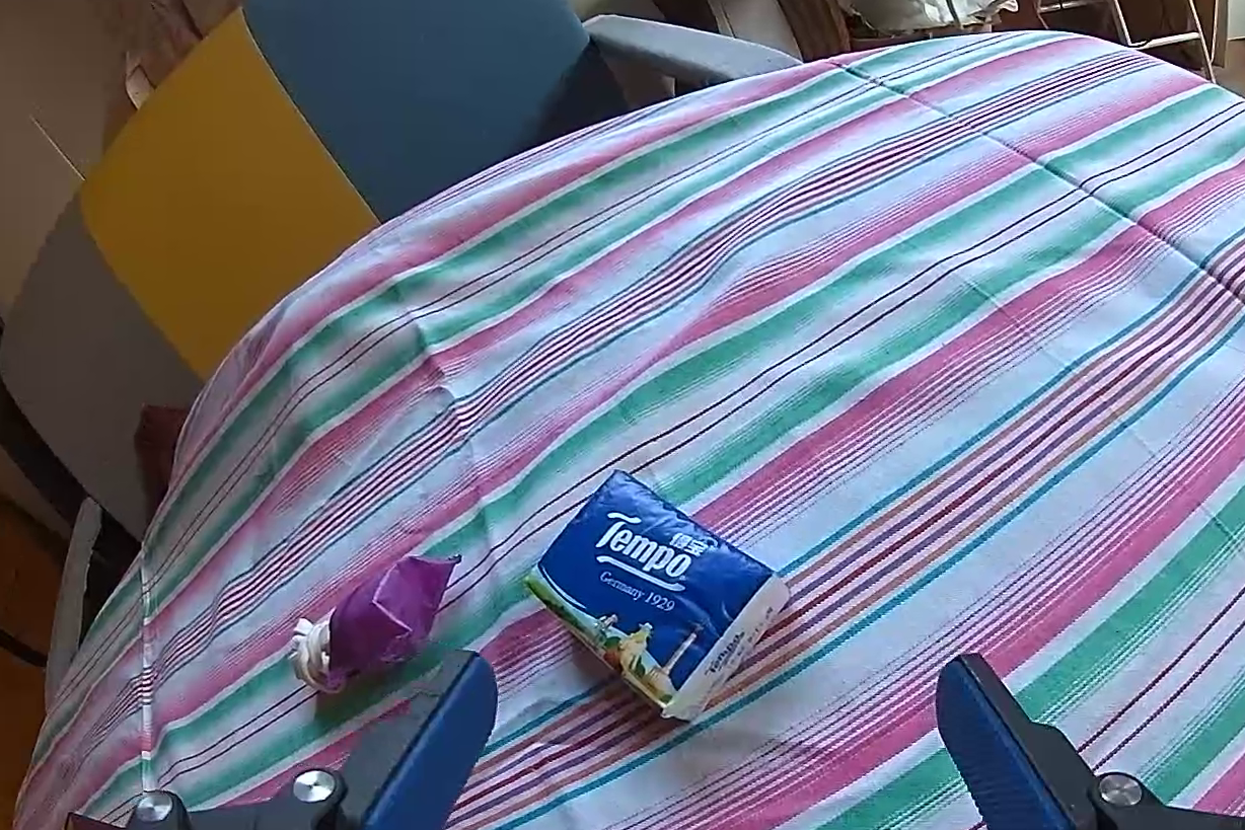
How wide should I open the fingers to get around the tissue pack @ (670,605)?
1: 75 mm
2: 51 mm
2: 51 mm

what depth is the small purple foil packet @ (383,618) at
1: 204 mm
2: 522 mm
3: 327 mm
1: 204 mm

